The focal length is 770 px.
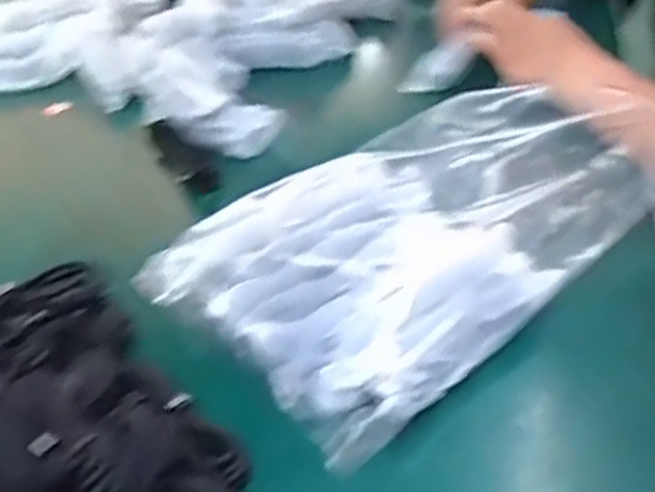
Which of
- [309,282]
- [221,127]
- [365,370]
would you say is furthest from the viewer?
[221,127]

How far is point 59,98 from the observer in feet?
2.674

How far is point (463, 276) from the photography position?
1.537ft

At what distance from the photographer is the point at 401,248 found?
489mm

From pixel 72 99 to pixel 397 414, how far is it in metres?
0.567

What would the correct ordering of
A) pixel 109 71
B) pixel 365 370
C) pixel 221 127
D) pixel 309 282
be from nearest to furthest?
pixel 365 370, pixel 309 282, pixel 221 127, pixel 109 71

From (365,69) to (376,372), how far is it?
0.529 meters

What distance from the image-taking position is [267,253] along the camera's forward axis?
495 mm

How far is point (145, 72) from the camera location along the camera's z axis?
80.3cm

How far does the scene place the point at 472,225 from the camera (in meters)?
0.493

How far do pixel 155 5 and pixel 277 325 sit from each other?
0.654 meters

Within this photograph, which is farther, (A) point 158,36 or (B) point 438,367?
(A) point 158,36

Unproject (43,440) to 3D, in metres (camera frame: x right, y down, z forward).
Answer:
(-0.125, 0.086, 0.342)

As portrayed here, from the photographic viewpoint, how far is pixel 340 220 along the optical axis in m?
0.525

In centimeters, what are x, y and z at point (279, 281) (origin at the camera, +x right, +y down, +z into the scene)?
(-3.0, 2.2, 47.7)

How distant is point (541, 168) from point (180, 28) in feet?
1.482

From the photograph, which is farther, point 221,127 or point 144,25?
point 144,25

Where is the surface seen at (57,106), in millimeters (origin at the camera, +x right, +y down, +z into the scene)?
(-282, -146, 812)

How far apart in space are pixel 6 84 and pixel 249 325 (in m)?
0.582

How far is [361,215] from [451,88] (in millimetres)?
239

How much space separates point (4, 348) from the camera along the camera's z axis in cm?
44.7

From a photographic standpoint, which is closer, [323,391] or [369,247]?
[323,391]

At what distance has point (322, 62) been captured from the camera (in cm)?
82.9
